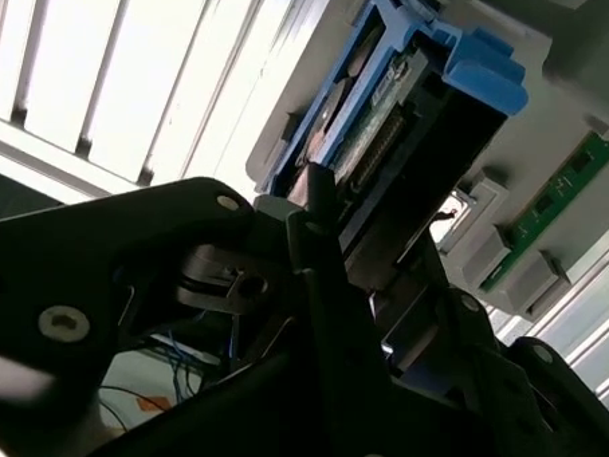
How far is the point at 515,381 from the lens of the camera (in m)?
0.093

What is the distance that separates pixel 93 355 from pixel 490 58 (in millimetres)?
97

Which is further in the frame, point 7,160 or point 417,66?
point 7,160

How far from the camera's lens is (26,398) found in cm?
6.5

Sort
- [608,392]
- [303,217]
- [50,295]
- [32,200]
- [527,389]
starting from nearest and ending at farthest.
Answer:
[50,295]
[527,389]
[303,217]
[608,392]
[32,200]

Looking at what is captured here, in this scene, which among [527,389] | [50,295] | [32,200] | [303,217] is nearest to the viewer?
[50,295]

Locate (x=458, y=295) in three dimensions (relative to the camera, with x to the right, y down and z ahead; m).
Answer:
(0.036, 0.016, 0.123)

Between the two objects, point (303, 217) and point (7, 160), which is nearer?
point (303, 217)

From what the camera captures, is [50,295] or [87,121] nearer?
[50,295]

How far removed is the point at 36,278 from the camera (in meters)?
0.074

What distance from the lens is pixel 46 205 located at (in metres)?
1.308

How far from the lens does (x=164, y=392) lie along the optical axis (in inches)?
54.47

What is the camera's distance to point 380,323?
0.134 m

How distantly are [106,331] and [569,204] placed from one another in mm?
264

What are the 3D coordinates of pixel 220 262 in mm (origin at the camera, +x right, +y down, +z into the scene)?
(-17, 7, 106)

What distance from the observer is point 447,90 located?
0.121 metres

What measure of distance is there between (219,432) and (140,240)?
1.46 inches

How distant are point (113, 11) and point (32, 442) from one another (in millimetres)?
269

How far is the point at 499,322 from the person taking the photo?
1.174 feet

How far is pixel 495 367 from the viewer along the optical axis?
9.5 centimetres

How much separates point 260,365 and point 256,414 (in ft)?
0.035

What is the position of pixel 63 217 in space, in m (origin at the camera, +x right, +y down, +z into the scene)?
(-0.039, -0.002, 0.087)

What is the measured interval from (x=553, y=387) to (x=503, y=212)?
0.216 meters
